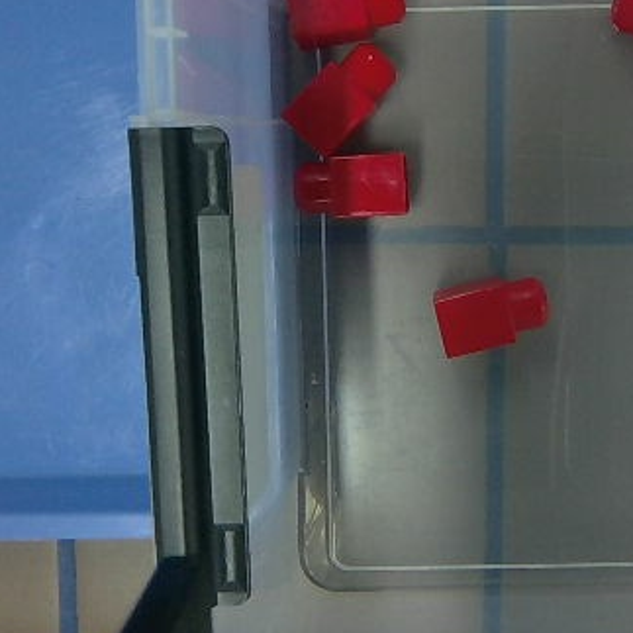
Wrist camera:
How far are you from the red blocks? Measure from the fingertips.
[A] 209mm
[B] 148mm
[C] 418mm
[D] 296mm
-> D
